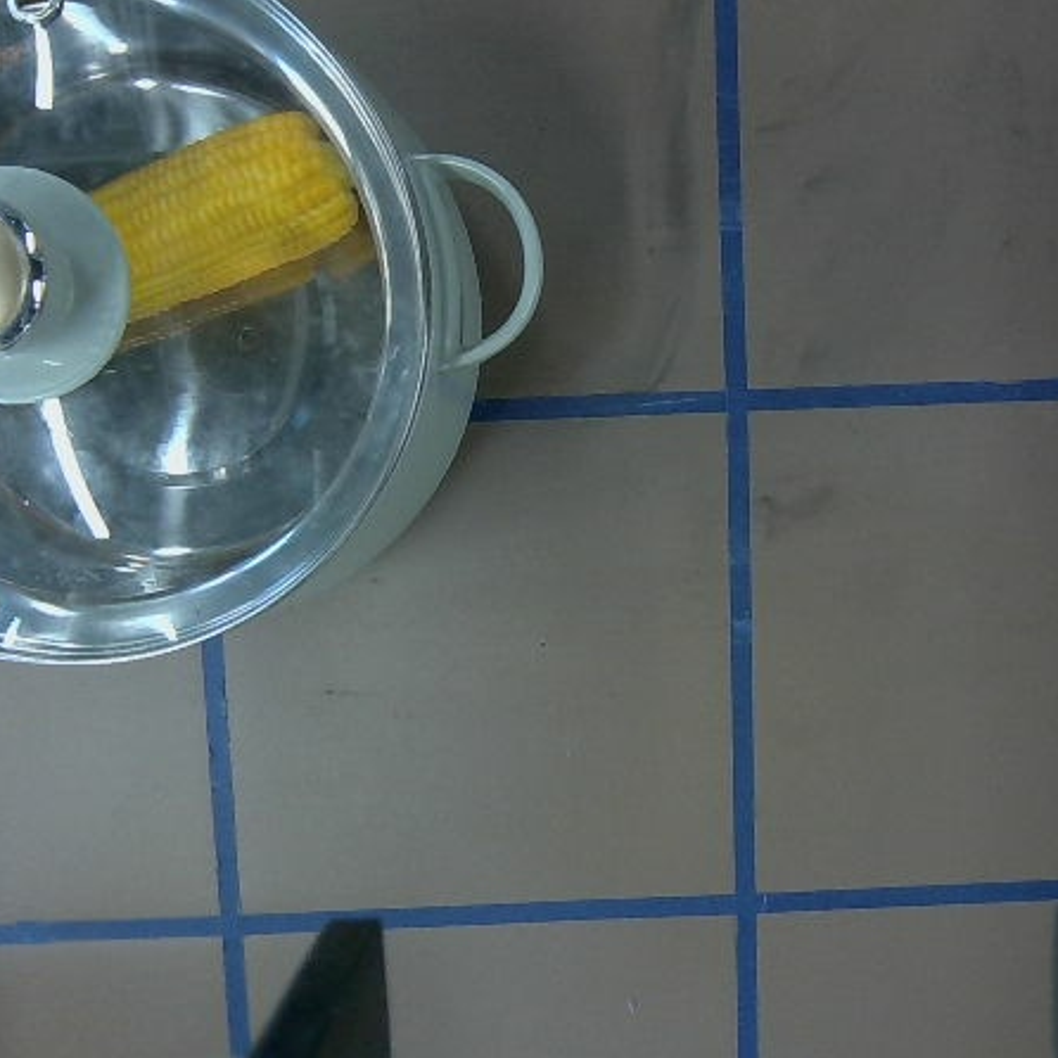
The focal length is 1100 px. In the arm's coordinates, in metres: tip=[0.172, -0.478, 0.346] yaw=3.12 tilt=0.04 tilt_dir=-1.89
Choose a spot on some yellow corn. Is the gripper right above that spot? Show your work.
Yellow corn: pixel (257, 195)
Going straight down, the gripper lands at: (648, 615)
Offset right in the picture ≈ -0.141 m
Offset up in the picture ≈ 0.167 m
Picture right, in the arm's axes = (cos(yaw), sin(yaw)) = (cos(3.12), sin(3.12)) = (-1.000, 0.022)
Picture up, in the arm's axes = (-sin(yaw), cos(yaw)) = (-0.022, -1.000)
Move = offset right × picture right + offset up × picture up = -0.141 × (-1.000, 0.022) + 0.167 × (-0.022, -1.000) = (0.137, -0.170) m
Target = tip + move = (0.172, -0.478) + (0.137, -0.170) = (0.309, -0.648) m
Distance to move = √(0.137² + (-0.170)²) = 0.218 m
Lined up (within 0.02 m)? 0.218 ≥ 0.02, so no
